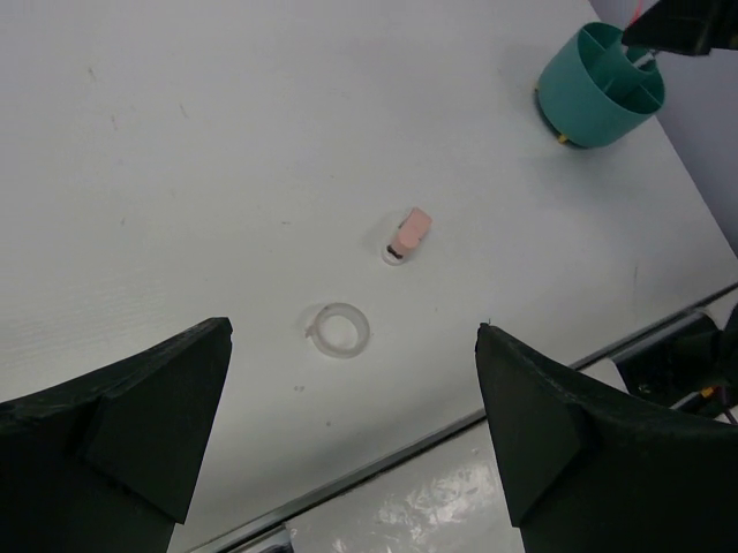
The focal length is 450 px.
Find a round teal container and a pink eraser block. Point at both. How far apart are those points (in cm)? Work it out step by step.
Round teal container: at (595, 97), depth ≈ 54.9 cm
Pink eraser block: at (416, 225), depth ≈ 45.6 cm
Gap in the image plane ≈ 28.5 cm
Depth gap = 54.9 - 45.6 = 9.3 cm
Straight-line distance = sqrt(gap in the image plane^2 + depth gap^2) = sqrt(28.5^2 + 9.3^2) = 30.0 cm
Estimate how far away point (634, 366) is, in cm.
53.3
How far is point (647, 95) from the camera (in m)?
0.582
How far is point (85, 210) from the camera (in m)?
0.383
